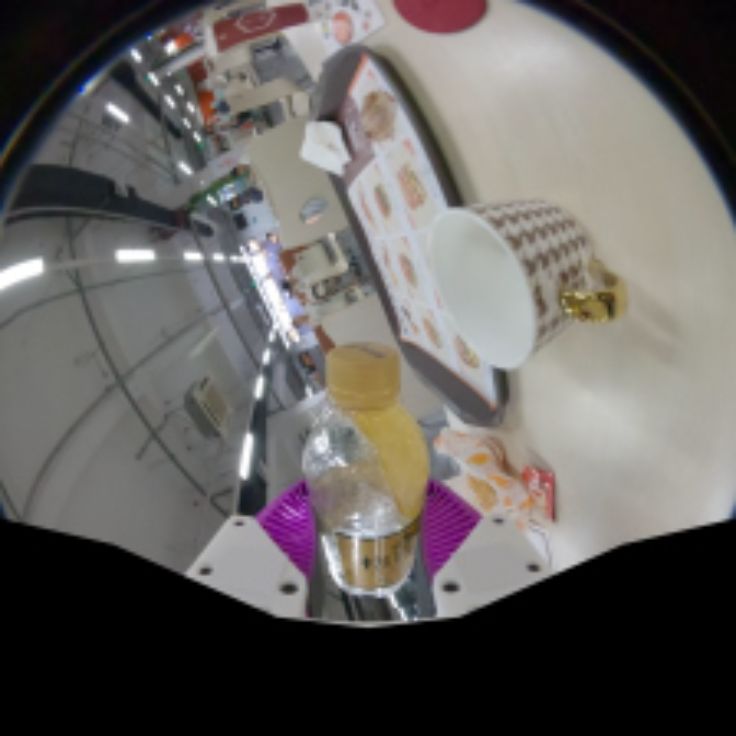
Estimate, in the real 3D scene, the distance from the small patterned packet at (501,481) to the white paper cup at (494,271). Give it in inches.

approximately 9.9 inches

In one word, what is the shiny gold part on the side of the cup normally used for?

Holding

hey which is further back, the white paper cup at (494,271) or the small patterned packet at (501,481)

the small patterned packet

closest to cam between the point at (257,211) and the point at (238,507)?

the point at (238,507)

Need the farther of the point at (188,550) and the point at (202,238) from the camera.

the point at (202,238)

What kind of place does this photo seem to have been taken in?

It looks like an indoor eating area with tables and rows of ceiling lights.

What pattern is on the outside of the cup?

Repeated brown shapes on white

